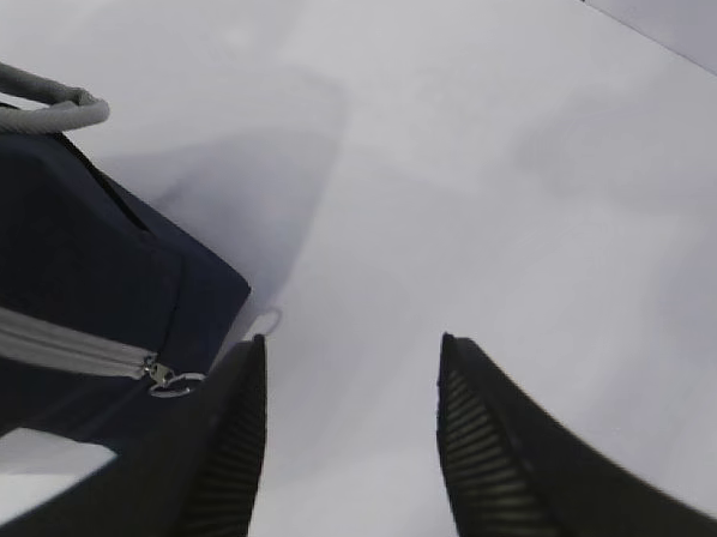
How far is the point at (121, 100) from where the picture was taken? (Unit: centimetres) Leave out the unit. 44.9
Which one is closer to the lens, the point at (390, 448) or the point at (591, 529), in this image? point at (591, 529)
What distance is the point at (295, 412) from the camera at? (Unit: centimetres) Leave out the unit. 37.0
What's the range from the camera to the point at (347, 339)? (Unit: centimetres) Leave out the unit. 38.2
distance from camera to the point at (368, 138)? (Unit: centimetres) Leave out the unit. 42.5
